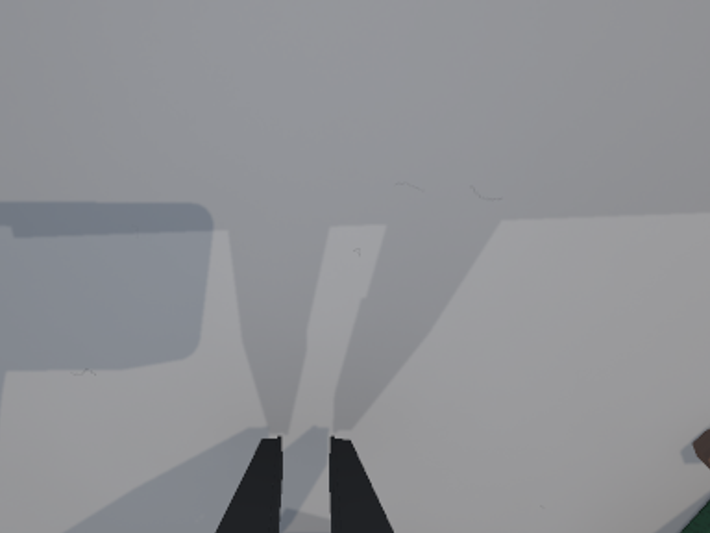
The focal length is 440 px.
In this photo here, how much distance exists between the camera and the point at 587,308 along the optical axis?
0.337 ft

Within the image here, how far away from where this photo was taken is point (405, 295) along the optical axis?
9.5 cm

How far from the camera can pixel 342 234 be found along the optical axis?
87 millimetres

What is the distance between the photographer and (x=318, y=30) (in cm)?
7.1

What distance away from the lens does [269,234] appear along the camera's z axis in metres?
0.085

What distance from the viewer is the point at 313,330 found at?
0.096 meters

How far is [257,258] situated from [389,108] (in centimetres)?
3.8

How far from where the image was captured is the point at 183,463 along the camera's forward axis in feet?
0.353

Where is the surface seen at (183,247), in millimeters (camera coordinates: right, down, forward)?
(-34, -4, 84)

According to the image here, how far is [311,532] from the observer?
0.406 feet

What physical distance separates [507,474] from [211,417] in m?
0.079

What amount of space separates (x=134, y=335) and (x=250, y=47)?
0.063 m

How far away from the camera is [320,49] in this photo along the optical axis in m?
0.073

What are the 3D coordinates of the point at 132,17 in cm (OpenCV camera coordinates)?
(-3.6, -4.0, 6.6)

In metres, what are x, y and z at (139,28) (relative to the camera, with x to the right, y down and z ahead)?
(-0.035, -0.038, 0.067)
